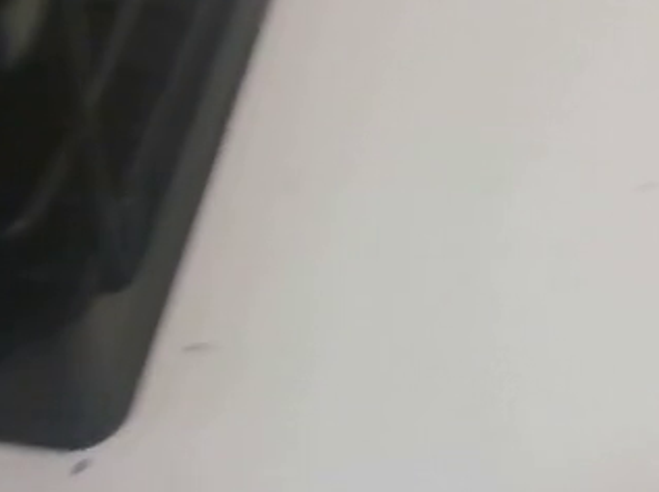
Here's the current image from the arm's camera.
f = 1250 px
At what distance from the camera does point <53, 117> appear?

36.1 cm

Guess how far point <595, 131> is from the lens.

42.0 cm

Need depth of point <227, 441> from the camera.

33.4 cm

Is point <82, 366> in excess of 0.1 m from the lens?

Yes

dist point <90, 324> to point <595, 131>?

18.9 cm

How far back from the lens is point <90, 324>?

31.5 cm

